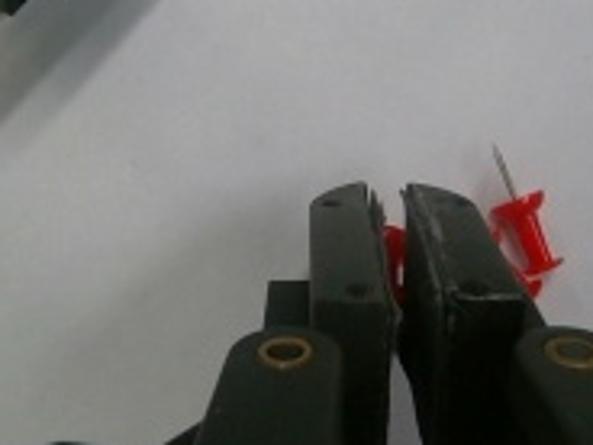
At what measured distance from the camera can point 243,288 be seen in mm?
111

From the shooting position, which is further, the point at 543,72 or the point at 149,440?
the point at 543,72

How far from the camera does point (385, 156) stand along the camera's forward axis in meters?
0.121

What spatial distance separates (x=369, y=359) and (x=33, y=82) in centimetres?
7.2

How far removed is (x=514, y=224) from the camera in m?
0.117

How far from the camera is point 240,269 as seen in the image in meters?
0.112

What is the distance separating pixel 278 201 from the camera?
0.115 m

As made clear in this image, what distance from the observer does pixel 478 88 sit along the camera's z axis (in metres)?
0.127

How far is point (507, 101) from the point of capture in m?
0.127

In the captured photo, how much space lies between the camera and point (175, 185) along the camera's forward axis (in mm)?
113

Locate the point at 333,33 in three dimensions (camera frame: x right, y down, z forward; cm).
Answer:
(0.7, -3.3, 12.5)

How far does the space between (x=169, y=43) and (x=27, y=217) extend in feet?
0.122

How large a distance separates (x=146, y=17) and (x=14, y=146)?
0.101 ft

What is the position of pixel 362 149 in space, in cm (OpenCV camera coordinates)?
(1.1, -1.2, 12.0)

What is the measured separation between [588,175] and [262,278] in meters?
0.063

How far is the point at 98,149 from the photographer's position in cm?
11.2

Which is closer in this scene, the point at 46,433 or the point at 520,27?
the point at 46,433

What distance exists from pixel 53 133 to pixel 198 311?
36 mm

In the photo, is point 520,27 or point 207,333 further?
point 520,27

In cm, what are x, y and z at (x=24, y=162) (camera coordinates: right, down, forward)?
(-4.2, -0.9, 11.0)

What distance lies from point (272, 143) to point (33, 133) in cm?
3.8
